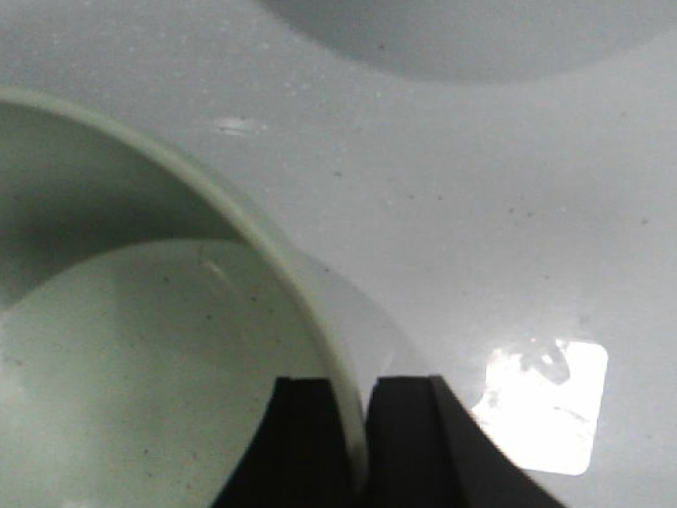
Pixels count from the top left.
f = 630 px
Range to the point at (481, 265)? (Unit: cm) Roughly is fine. 17 cm
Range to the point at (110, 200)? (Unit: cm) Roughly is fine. 15 cm
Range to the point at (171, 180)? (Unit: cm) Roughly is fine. 15 cm
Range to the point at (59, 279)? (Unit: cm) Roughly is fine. 16 cm
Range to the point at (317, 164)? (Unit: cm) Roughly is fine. 17 cm
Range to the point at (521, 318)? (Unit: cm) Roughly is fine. 17 cm
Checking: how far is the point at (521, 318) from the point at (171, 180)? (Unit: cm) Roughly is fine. 10 cm
